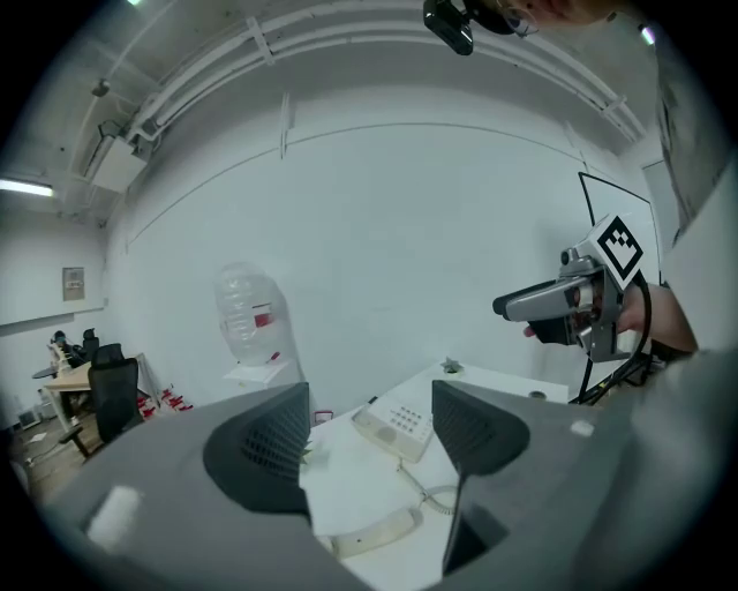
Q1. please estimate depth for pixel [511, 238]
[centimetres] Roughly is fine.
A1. Its depth is about 81 centimetres.

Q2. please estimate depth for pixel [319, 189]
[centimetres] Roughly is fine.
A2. I'd estimate 84 centimetres.

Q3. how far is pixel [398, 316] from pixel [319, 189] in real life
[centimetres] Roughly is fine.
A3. The distance is about 80 centimetres.

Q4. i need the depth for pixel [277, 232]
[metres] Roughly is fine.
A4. Pixel [277, 232] sits about 0.87 metres away.

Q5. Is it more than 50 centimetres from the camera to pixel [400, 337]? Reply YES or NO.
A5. YES.

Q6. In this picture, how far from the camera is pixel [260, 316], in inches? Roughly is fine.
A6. Depth: 28 inches.

